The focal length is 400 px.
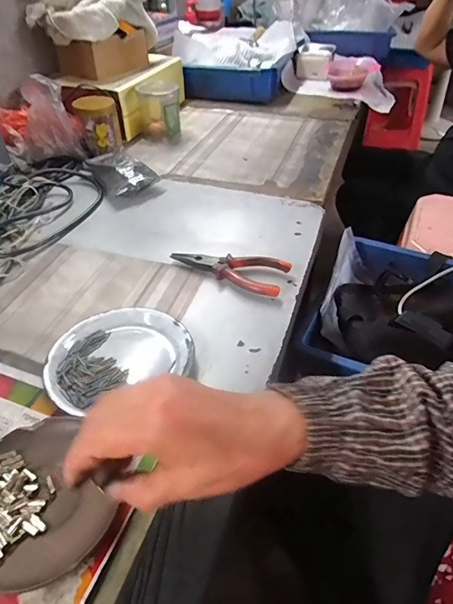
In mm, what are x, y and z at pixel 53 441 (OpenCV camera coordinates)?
(-135, 109, 312)

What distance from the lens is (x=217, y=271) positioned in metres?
0.473

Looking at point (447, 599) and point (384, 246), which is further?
point (384, 246)

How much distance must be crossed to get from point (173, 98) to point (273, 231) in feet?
1.340

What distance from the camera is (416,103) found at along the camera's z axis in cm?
226.1

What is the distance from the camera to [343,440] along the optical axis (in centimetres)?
24.2

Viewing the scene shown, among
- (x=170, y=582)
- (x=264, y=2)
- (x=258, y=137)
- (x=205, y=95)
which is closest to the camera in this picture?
(x=170, y=582)

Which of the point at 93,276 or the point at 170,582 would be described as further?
the point at 93,276

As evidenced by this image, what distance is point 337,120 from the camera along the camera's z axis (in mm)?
969

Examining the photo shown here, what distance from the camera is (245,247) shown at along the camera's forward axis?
0.541 m

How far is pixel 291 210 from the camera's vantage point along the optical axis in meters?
0.611

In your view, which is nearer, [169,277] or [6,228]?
[169,277]

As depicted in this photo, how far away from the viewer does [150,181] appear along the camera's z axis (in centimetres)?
64.3

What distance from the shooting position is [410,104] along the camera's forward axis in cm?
225.1

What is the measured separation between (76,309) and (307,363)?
285 millimetres

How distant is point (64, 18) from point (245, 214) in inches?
20.17

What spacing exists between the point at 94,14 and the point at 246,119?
373 mm

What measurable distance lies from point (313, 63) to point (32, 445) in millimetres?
1238

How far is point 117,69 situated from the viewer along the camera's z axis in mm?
815

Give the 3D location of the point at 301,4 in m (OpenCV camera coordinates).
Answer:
(0.284, -1.133, 1.514)

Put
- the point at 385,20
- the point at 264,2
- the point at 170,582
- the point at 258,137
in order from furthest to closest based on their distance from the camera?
the point at 264,2, the point at 385,20, the point at 258,137, the point at 170,582

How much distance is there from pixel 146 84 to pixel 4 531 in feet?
2.532

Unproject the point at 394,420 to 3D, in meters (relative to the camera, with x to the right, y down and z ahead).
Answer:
(0.112, 0.079, 0.265)
